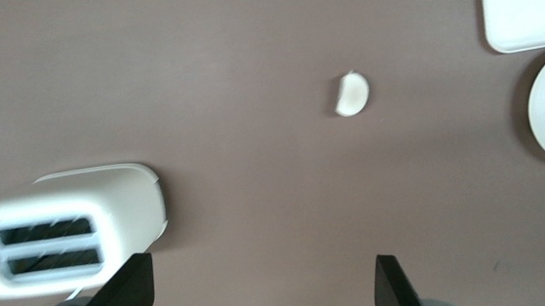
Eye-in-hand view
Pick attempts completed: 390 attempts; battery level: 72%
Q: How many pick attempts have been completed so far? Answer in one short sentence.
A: So far, 390 pick attempts have been completed.
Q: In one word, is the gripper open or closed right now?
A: Open
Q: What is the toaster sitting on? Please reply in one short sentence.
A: The toaster is sitting on a plain brownish-grey surface.
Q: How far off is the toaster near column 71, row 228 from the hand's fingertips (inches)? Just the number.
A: 17.1
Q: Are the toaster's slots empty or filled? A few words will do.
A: They look empty.
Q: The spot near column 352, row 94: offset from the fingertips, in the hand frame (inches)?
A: right 4.2, then up 3.4, then forward 16.1
